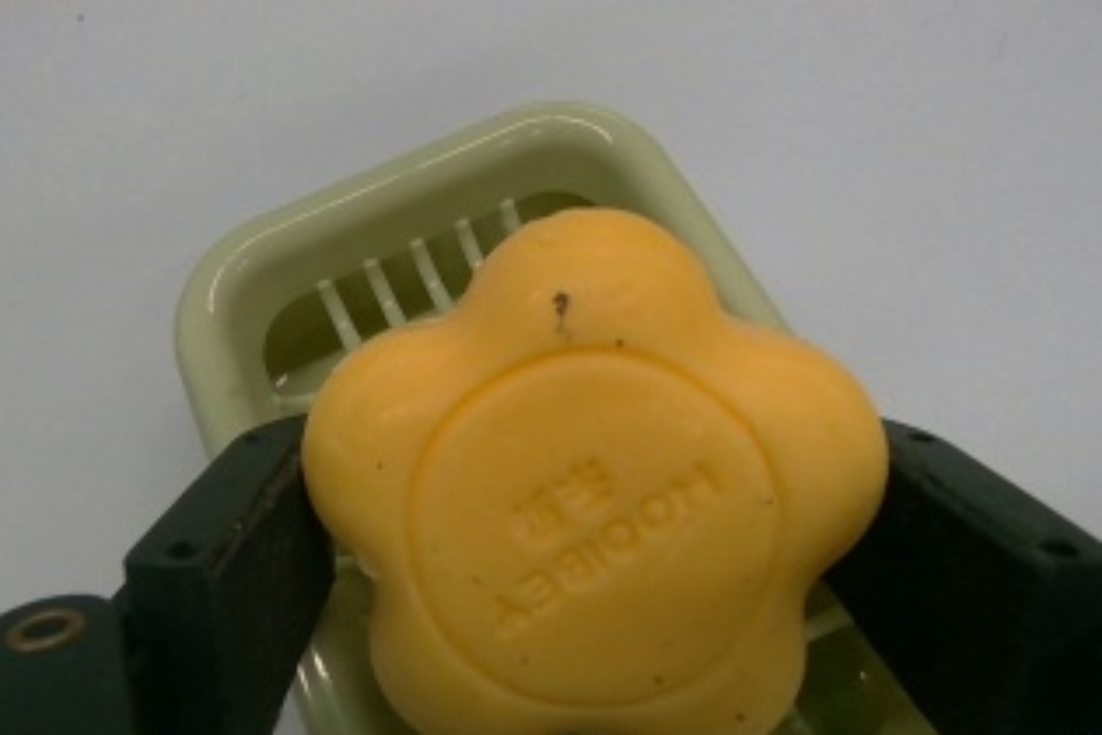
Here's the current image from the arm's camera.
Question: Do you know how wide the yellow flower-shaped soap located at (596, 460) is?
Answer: 52 mm

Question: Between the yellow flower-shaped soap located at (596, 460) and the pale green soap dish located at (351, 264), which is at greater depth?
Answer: the pale green soap dish

